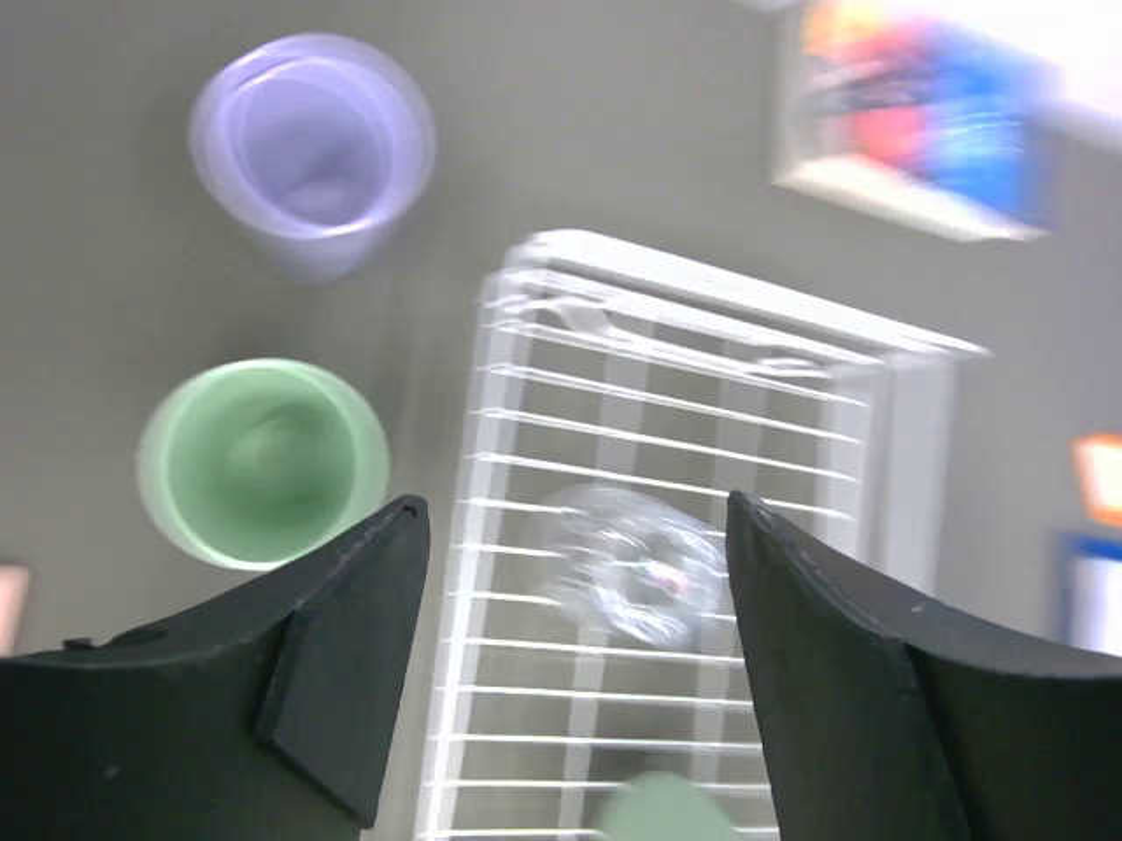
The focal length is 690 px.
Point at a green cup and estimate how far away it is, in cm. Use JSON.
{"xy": [263, 456], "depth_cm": 40.0}
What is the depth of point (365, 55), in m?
0.435
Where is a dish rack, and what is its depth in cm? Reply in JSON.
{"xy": [668, 377], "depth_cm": 48.8}
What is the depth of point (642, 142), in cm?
49.5
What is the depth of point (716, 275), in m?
0.501
